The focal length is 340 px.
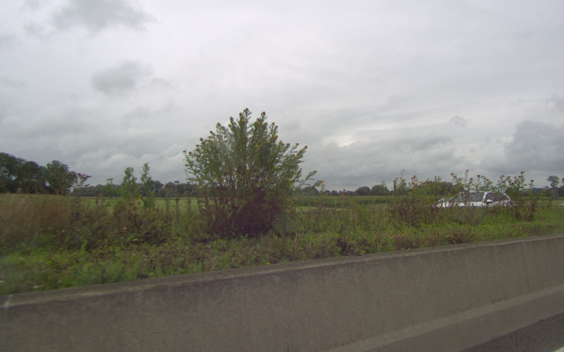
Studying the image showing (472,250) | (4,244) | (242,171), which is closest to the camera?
(4,244)

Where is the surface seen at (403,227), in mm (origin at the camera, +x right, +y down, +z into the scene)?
(1908, 780, 5335)

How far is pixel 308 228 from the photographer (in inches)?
182

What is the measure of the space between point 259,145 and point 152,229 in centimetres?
161

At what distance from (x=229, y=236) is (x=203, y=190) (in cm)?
115

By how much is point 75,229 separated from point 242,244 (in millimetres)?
1710

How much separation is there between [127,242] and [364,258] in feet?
7.87

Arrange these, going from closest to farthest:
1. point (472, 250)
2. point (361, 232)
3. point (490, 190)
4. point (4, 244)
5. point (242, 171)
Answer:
point (4, 244), point (472, 250), point (242, 171), point (361, 232), point (490, 190)

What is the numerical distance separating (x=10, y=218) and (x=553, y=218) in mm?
9221

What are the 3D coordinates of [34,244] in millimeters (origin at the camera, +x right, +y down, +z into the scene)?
(-2334, 617, 3060)

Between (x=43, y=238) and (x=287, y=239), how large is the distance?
241 centimetres

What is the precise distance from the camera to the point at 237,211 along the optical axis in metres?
4.32

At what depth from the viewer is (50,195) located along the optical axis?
3329mm

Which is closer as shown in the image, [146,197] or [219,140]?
[146,197]

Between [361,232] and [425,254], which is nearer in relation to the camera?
[425,254]

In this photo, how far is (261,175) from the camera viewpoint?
4.44 m

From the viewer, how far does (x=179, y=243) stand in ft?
11.6

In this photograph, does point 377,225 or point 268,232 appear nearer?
point 268,232

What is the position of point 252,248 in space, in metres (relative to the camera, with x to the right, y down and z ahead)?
(-0.31, 0.72, 3.45)

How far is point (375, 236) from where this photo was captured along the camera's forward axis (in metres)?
4.49

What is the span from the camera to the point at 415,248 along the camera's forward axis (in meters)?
3.26

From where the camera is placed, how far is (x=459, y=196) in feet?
23.0

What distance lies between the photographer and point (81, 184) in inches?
139
